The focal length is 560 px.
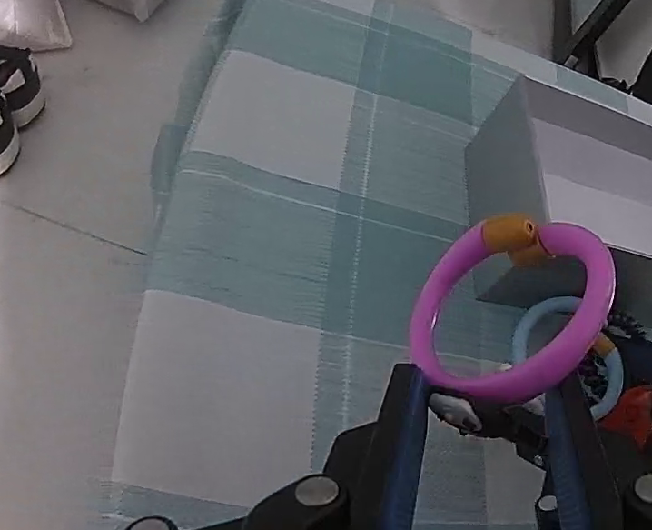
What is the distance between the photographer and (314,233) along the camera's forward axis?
0.816 ft

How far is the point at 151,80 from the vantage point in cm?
81.5

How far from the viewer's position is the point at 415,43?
337 mm

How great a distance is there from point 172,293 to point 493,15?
124.5cm

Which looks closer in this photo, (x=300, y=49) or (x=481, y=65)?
(x=300, y=49)

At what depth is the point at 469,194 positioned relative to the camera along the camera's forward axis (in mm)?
281

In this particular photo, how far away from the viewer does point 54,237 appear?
0.66m

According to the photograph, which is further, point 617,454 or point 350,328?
point 350,328

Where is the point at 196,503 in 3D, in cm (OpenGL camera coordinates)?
(-4.9, -8.1, -18.0)

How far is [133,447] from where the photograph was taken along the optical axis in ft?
0.60

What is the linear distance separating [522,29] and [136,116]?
0.94 metres

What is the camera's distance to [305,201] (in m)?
0.26

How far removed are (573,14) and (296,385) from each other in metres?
1.33

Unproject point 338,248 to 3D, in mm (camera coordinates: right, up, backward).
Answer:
(5, 7, -248)

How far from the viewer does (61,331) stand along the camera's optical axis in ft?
1.99

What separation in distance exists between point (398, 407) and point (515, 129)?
0.19 metres

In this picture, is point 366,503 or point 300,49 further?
point 300,49
